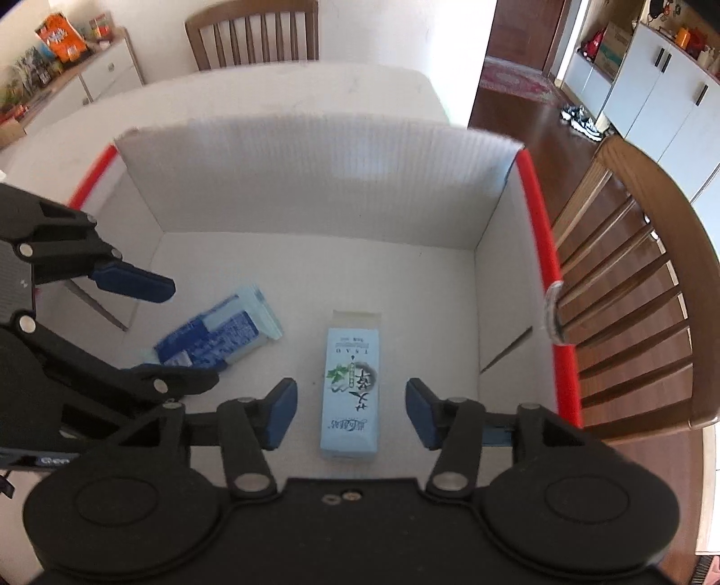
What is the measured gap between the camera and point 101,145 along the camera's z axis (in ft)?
1.143

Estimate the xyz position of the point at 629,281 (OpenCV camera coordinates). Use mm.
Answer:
(447, -43, 404)

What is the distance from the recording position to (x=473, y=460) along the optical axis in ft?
0.208

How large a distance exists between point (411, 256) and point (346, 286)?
0.179 feet

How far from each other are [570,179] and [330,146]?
1756 millimetres

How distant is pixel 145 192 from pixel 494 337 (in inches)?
10.74

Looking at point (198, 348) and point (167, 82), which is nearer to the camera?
point (198, 348)

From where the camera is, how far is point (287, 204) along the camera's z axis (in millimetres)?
230

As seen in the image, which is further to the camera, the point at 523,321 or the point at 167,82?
the point at 167,82

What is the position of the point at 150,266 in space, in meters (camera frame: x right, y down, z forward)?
(-0.170, -0.035, 0.245)

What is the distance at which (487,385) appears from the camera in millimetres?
191

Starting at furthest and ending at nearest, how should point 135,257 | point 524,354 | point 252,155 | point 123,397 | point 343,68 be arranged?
point 343,68, point 135,257, point 252,155, point 524,354, point 123,397

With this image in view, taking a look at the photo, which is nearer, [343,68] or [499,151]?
[499,151]

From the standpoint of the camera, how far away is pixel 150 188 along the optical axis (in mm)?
213

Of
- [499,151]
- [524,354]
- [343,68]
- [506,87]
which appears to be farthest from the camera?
[506,87]

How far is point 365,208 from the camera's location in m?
0.227

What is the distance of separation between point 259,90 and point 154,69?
39.64 inches

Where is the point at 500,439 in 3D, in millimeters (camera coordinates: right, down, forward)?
(41, 37, 82)

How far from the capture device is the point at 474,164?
0.582 feet

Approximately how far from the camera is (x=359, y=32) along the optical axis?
81.7cm

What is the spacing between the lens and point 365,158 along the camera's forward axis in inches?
7.41

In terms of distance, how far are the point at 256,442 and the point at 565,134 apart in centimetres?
232.0

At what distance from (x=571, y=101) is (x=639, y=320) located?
2.457 metres
